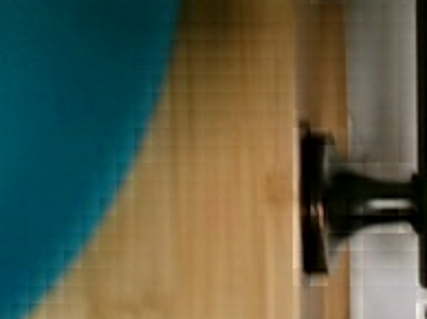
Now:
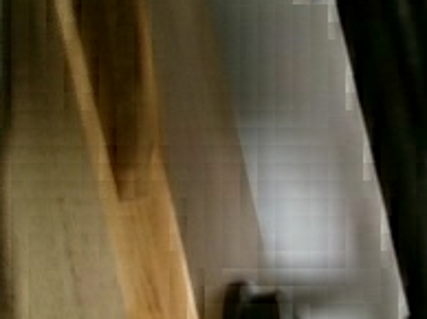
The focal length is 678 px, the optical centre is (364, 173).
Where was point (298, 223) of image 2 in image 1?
out of view
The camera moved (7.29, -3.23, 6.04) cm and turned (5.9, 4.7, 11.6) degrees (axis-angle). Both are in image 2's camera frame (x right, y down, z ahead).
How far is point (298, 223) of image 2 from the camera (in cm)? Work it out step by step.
In image 1: out of view, so can't triangulate
Depth by eye ≈ 23.1 cm
